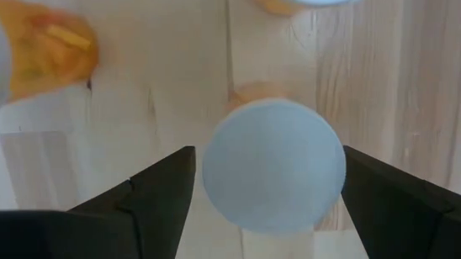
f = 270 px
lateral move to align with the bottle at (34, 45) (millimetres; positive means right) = -86
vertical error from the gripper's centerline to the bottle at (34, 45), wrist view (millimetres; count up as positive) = 43
